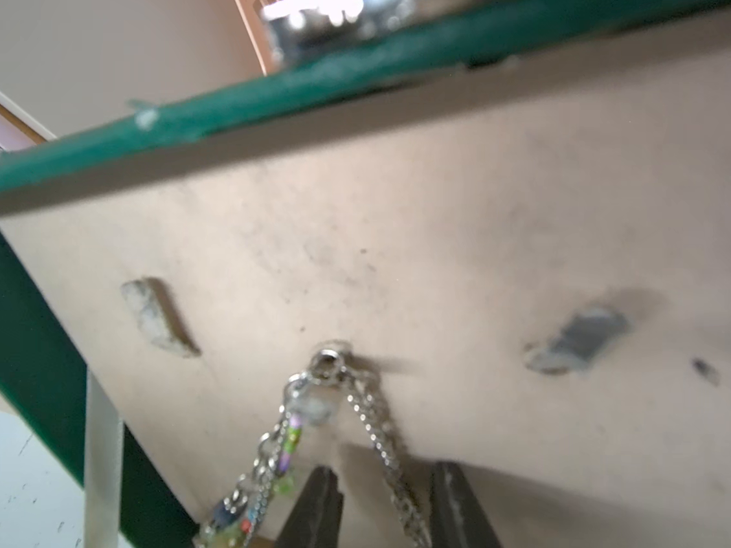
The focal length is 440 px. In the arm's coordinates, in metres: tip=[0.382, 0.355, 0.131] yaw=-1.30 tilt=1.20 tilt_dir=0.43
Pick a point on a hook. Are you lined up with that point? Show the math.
Hook: at (330, 359)
Going straight down, the gripper lands at: (378, 488)
Offset right in the picture ≈ 0.001 m
Offset up in the picture ≈ 0.015 m
Picture right, in the arm's axes = (cos(yaw), sin(yaw)) = (cos(-1.30), sin(-1.30)) = (0.267, -0.964)
Picture up, in the arm's axes = (-sin(yaw), cos(yaw)) = (0.964, 0.267)
Move = offset right × picture right + offset up × picture up = 0.001 × (0.267, -0.964) + 0.015 × (0.964, 0.267) = (0.015, 0.003) m
Goal = tip + move = (0.382, 0.355) + (0.015, 0.003) = (0.397, 0.358) m
Distance to move = √(0.015² + 0.003²) = 0.015 m
Lined up (within 0.02 m)? 0.015 < 0.02, so yes
